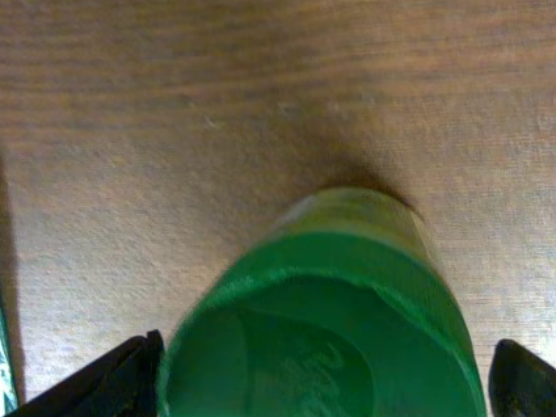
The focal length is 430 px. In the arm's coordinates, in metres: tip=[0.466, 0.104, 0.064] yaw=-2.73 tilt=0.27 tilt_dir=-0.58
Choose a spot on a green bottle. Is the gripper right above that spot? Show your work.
Green bottle: at (321, 357)
Spot straight below the gripper: (315, 363)
Offset right in the image ≈ 0.003 m
Offset up in the image ≈ 0.010 m
Image right, in the arm's axes = (cos(yaw), sin(yaw)) = (cos(-2.73), sin(-2.73)) = (-0.916, -0.400)
Image up, in the arm's axes = (-sin(yaw), cos(yaw)) = (0.400, -0.916)
Move = offset right * image right + offset up * image up = 0.003 * (-0.916, -0.400) + 0.010 * (0.400, -0.916) = (0.001, -0.010) m
Target = tip + move = (0.466, 0.104) + (0.001, -0.010) = (0.467, 0.094) m
Length of the move = sqrt(0.001^2 + (-0.010)^2) = 0.010 m
Lined up (within 0.02 m)? 0.010 < 0.02, so yes
